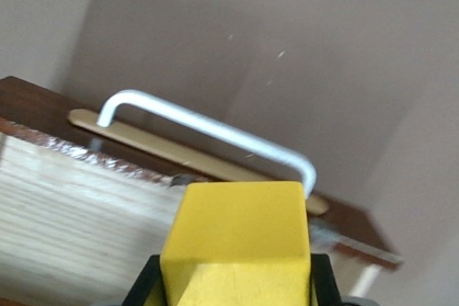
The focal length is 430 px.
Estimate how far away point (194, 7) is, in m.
0.421
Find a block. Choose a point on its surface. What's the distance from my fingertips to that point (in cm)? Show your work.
Where the fingertips would meet: at (238, 274), depth ~ 16.4 cm
Block: at (237, 271), depth ~ 13.4 cm
Forward = object depth - fingertip depth = 13.4 - 16.4 = -3.0 cm
Right of the fingertips ~ 0.1 cm
Down from the fingertips ~ -1.2 cm
Distance = sqrt(forward**2 + right**2 + down**2) = sqrt((-3.0)**2 + 0.1**2 + (-1.2)**2) = 3.2 cm
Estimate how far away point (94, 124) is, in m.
0.295
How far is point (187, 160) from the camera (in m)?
0.310
